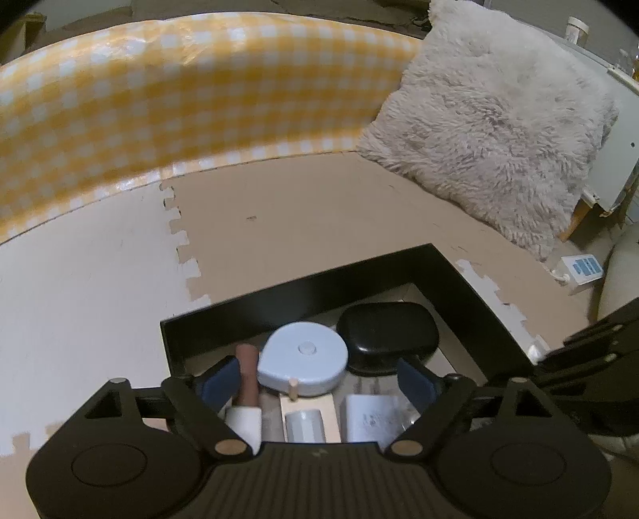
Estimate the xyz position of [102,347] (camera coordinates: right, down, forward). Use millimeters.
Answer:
(-176, 46, 193)

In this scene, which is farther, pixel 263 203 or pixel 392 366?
pixel 263 203

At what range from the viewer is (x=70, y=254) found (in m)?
0.25

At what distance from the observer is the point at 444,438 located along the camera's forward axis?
0.217ft

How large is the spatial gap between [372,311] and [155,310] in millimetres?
177

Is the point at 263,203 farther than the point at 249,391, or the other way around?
the point at 263,203

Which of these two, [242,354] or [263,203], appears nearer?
[242,354]

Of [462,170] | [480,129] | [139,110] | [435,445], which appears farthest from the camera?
[462,170]

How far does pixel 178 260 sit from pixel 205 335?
0.421 feet

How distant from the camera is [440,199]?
1.361 feet

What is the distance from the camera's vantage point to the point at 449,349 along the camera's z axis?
23.1 cm

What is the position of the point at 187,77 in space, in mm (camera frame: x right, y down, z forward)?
(-145, -236, 244)

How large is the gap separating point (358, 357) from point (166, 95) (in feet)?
1.10

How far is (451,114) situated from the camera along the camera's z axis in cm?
33.8

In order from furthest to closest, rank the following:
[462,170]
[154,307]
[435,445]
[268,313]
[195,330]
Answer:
1. [462,170]
2. [154,307]
3. [268,313]
4. [195,330]
5. [435,445]

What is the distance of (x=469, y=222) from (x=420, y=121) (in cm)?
16.5

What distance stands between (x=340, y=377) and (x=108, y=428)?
0.14 m

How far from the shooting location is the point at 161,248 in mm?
271

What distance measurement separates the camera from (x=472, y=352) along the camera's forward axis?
20.9 cm

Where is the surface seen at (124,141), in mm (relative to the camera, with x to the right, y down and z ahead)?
(-235, -182, 273)

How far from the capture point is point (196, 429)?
0.07 metres

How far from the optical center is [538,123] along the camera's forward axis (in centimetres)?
27.1

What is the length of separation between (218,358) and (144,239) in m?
0.18
